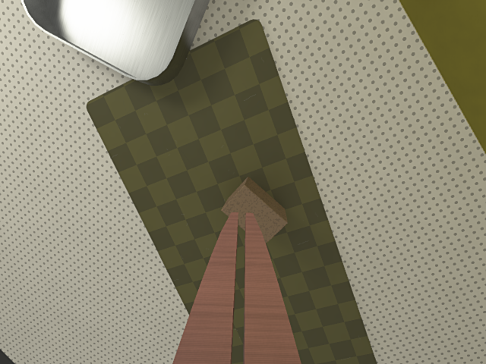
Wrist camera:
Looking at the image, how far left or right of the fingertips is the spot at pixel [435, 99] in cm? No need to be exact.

Looks like 22 cm right.

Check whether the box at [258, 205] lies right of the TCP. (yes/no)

Yes.

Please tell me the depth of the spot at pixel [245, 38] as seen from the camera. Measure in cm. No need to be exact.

Approximately 27 cm.

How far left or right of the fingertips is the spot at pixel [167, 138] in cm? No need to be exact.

11 cm left.

